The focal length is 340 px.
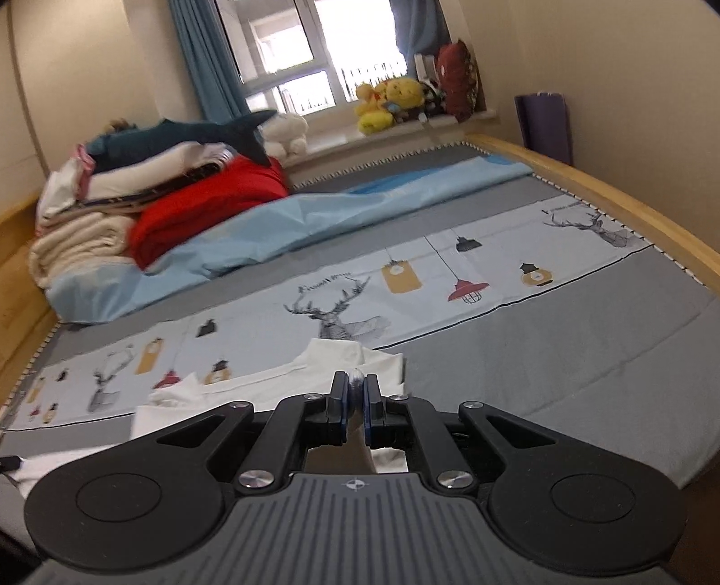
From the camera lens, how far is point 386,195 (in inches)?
40.94

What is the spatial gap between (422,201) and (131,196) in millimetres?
992

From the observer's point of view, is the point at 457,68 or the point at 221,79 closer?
the point at 457,68

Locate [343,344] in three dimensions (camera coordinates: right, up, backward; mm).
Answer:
(-27, -82, -536)

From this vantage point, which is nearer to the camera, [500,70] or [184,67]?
[500,70]

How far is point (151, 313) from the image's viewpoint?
0.89m

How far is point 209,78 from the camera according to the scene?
5.155 feet

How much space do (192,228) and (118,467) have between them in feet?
3.47

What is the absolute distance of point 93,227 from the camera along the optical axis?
942 mm

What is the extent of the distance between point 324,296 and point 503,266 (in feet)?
1.18

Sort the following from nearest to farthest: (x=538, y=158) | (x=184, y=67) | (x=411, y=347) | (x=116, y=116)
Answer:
(x=411, y=347) < (x=538, y=158) < (x=116, y=116) < (x=184, y=67)

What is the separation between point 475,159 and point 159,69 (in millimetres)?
1558

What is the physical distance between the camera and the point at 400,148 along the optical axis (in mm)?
1415

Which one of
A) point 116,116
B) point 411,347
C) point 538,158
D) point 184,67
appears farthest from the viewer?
point 184,67

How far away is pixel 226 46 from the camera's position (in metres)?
1.57

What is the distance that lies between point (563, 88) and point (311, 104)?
1618mm

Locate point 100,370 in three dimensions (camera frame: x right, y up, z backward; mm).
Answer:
(-706, -208, -702)

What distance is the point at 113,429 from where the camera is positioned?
508 mm

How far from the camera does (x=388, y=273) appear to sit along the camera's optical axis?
68.9cm

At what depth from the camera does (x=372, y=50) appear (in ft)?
6.05

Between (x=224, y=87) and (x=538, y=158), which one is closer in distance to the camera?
(x=538, y=158)

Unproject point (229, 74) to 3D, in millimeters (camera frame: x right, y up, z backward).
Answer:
(-798, 1348, -1653)

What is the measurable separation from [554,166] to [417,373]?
2.607ft
